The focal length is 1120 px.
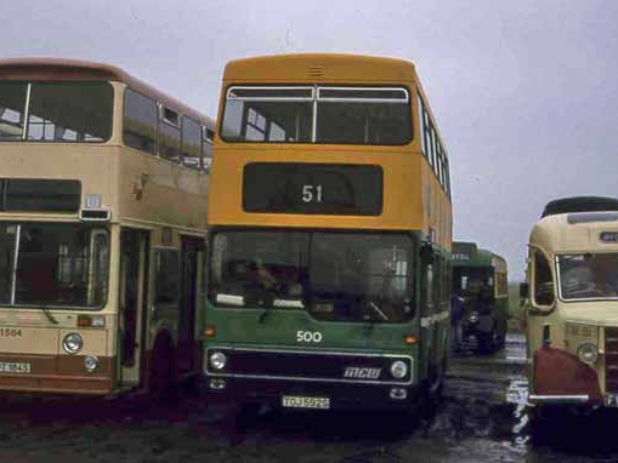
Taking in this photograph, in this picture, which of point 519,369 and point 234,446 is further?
point 519,369

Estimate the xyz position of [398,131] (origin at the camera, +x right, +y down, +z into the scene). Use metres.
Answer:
(1.07, -1.19, 13.31)

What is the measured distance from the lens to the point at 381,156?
13.2 m

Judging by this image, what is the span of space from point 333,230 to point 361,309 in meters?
0.98

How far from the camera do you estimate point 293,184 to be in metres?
13.3

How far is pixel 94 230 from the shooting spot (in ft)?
45.0

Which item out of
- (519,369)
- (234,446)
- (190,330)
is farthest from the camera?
(519,369)

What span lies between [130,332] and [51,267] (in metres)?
1.72

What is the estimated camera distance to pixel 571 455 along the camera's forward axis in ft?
42.8

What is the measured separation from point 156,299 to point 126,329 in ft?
2.88

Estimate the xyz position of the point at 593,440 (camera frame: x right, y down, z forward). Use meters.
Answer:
(3.64, 2.69, 14.40)

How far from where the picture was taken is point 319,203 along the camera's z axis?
13235 mm

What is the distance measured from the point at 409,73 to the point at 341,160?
1.37 m

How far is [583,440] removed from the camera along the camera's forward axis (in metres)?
14.4

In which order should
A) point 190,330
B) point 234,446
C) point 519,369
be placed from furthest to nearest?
1. point 519,369
2. point 190,330
3. point 234,446

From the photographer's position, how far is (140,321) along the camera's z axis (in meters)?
15.0

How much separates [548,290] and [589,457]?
252 cm

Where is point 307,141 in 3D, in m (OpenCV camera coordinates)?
(-0.01, -1.08, 13.41)

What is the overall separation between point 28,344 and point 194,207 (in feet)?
15.8

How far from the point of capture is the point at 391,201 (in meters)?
13.1

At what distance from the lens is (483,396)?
66.2 feet

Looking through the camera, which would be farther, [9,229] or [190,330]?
[190,330]
